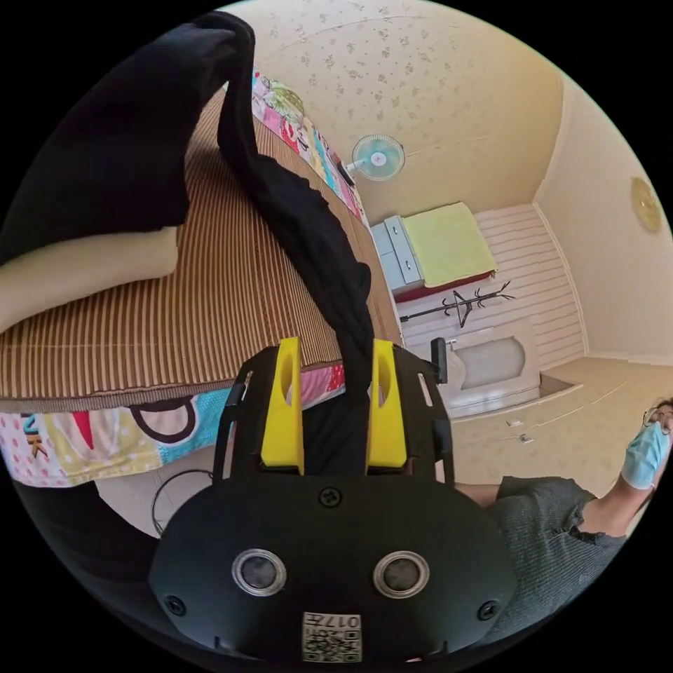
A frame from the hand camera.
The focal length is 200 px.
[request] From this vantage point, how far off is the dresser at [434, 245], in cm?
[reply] approx. 207.7 centimetres
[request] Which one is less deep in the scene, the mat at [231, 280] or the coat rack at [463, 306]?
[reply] the mat
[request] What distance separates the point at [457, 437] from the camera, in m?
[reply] approx. 1.260 metres
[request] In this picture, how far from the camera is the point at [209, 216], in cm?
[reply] approx. 25.0 centimetres
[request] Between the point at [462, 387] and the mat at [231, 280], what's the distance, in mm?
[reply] approx. 2841 millimetres
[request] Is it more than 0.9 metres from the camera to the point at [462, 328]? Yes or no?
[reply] yes
